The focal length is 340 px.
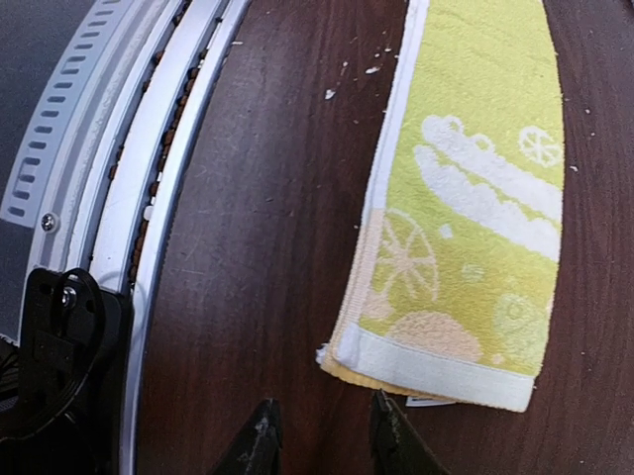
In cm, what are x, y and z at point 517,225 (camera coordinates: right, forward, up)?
(11.2, 17.0, 0.6)

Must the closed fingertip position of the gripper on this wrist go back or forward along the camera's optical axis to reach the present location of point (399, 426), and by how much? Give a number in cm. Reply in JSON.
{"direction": "back", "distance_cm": 1.9}

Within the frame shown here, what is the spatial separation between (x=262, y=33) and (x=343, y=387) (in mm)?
210

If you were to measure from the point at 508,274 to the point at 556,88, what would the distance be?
15.2 cm

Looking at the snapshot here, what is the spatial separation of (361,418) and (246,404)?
0.192ft

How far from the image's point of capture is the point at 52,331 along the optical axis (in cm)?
13.8

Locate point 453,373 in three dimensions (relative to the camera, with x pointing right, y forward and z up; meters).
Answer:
(0.065, 0.147, -0.068)

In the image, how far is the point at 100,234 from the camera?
154mm

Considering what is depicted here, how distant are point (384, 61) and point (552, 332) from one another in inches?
7.86

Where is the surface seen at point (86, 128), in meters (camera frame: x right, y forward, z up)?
(-0.141, 0.160, 0.064)

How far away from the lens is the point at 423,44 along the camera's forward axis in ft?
0.601

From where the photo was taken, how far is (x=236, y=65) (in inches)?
6.98

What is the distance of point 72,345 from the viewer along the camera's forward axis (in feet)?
0.455

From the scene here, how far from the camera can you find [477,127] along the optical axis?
0.180 meters

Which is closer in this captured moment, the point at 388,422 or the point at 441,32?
the point at 388,422

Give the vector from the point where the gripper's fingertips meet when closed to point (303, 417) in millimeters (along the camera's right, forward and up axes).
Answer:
(-11, 59, -36)

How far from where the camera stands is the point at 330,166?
17.2cm

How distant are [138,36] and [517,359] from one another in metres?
0.300

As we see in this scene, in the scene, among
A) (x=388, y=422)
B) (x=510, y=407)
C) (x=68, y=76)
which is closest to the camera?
(x=388, y=422)

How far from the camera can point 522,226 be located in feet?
0.557

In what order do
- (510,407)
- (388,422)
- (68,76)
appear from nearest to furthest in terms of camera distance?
1. (388,422)
2. (510,407)
3. (68,76)

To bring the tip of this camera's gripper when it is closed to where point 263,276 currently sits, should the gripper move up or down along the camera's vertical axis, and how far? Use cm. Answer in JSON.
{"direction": "up", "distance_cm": 3.5}

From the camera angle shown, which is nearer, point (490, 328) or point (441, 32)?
point (490, 328)

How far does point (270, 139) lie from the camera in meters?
0.172

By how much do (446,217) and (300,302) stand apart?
87 mm

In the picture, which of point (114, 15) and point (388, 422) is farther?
point (114, 15)

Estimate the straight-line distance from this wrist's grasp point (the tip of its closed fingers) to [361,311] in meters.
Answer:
0.063
